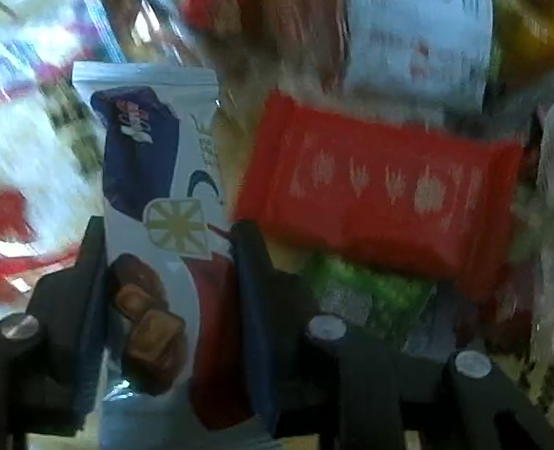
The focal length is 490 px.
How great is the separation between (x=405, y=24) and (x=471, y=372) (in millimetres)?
165

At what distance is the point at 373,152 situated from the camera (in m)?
0.193

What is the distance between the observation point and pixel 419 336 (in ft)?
0.634

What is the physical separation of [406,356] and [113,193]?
6.7 centimetres

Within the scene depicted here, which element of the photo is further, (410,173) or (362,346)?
(410,173)

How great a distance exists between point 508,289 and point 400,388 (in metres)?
0.143

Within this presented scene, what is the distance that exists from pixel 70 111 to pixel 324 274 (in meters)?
0.120

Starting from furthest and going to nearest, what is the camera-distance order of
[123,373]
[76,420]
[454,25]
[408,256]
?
[454,25] → [408,256] → [123,373] → [76,420]

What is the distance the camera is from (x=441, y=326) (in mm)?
197

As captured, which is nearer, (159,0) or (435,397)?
(435,397)

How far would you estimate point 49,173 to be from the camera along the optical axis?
173mm

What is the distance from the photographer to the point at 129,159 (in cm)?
10.3

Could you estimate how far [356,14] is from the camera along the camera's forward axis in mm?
190

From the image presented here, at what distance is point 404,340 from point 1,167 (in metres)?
0.172

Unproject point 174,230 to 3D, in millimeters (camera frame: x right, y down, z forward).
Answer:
(-21, 1, 101)

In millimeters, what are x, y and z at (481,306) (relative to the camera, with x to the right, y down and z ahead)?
(89, 38, 198)

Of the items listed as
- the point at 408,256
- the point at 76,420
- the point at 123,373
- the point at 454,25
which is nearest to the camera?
the point at 76,420

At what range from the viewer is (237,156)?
0.221 meters

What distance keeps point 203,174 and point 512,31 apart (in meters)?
0.245

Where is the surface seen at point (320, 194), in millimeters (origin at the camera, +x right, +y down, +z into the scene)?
(17, -12, 194)

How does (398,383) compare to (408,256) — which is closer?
(398,383)

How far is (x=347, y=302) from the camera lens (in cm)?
17.9

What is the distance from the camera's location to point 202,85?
0.129 m
